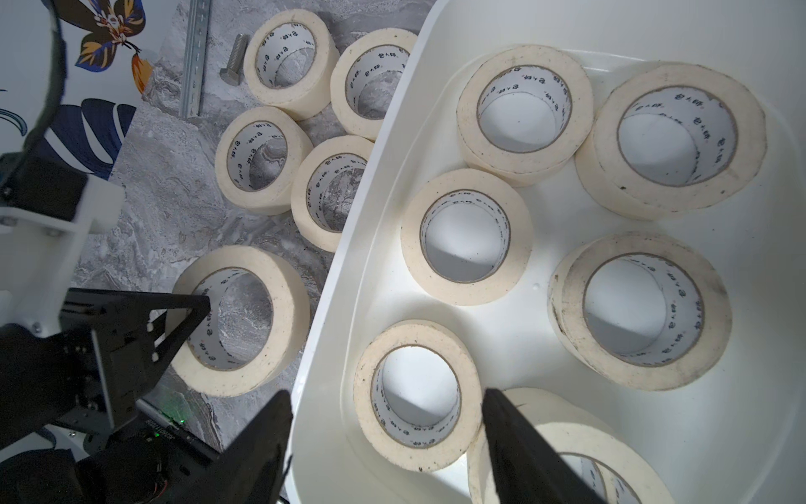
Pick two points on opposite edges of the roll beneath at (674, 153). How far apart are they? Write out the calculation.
Actual span ≈ 11.8 cm
Edges: (642, 74), (697, 209)
Span in the image = √((697 − 642)² + (209 − 74)²) = 146 px
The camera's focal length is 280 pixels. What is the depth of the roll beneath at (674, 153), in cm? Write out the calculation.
Distance from the camera = focal length × actual span ÷ span in the image = 280 × 11.8 ÷ 146 = 22.6 cm
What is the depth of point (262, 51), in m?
0.369
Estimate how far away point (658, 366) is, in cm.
21.2
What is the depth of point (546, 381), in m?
0.259
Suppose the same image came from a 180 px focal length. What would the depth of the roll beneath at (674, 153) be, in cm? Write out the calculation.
Distance from the camera = focal length × actual span ÷ span in the image = 180 × 11.8 ÷ 146 = 14.5 cm
